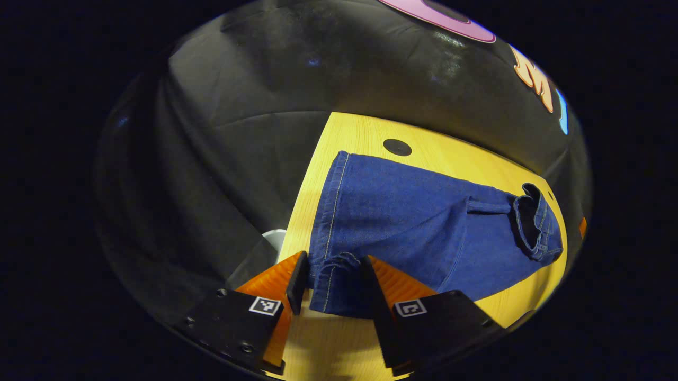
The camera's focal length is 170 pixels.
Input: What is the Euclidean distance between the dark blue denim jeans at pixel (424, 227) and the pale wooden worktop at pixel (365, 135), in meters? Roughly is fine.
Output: The distance is about 0.22 meters.
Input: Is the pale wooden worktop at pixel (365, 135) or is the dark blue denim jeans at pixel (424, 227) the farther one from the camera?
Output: Probably the pale wooden worktop.
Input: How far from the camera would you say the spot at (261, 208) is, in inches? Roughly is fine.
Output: I'd estimate 24 inches.
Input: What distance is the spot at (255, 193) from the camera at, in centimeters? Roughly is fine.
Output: Depth: 54 centimeters.
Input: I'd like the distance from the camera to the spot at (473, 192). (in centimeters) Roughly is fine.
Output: Approximately 21 centimeters.
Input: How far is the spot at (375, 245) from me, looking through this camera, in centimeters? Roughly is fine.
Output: The depth is 15 centimeters.
